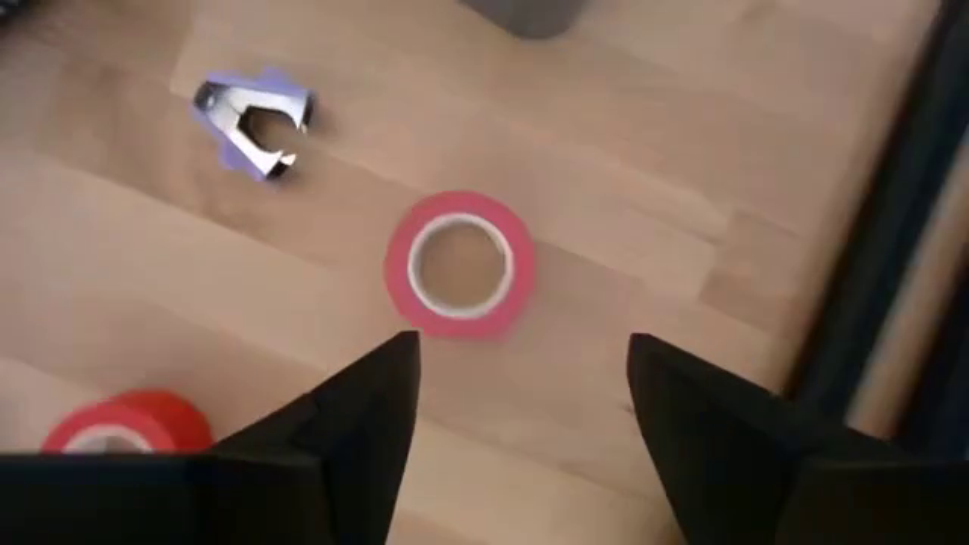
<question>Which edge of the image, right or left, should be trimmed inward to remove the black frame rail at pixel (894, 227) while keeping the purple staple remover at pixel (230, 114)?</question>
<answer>Right.</answer>
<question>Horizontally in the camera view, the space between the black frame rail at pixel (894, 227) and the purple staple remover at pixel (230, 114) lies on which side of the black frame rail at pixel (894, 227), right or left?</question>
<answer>Left.</answer>
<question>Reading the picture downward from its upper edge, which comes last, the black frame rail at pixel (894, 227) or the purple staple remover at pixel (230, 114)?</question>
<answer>The black frame rail.</answer>
